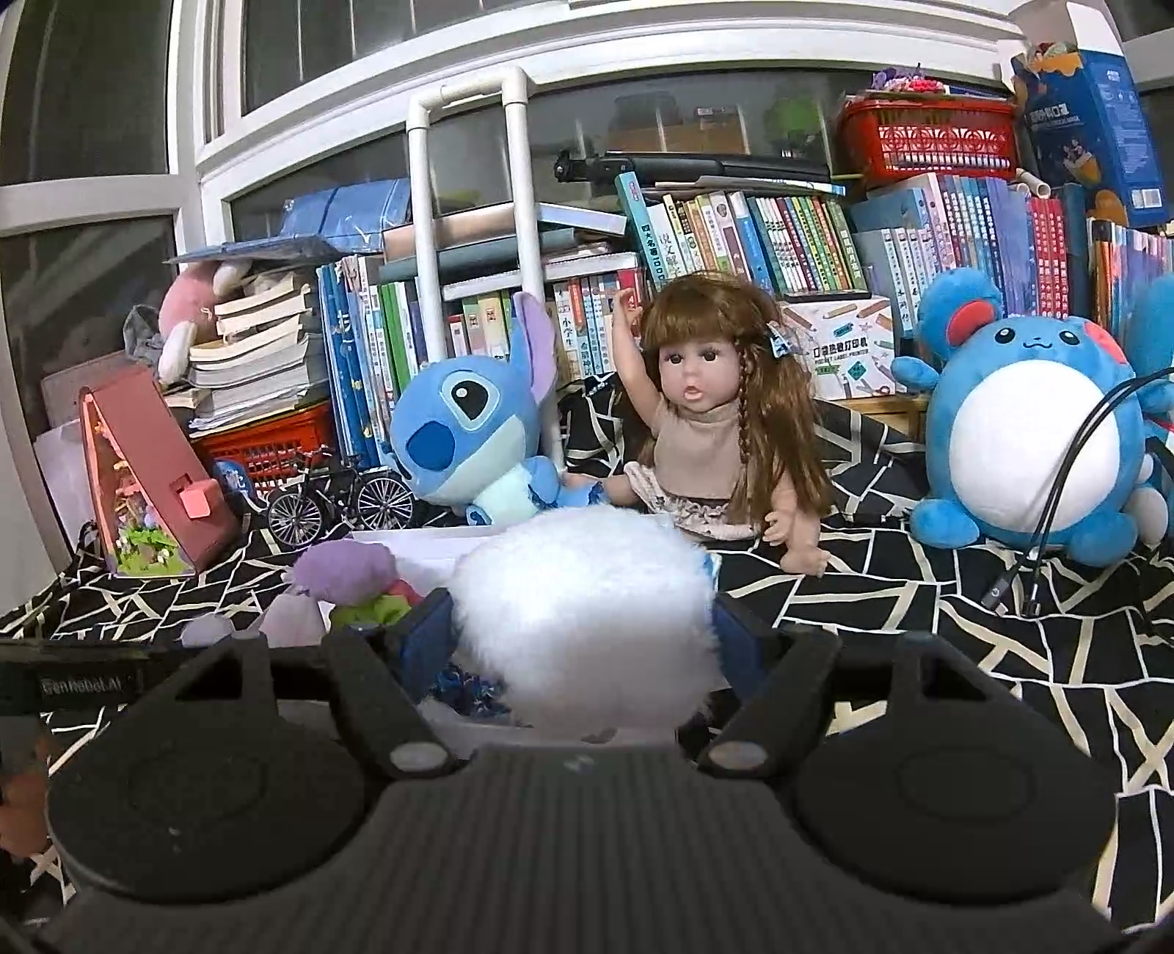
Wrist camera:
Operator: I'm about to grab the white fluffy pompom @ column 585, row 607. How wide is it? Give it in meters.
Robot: 0.059 m.
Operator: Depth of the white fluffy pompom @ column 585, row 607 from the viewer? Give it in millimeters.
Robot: 121 mm.
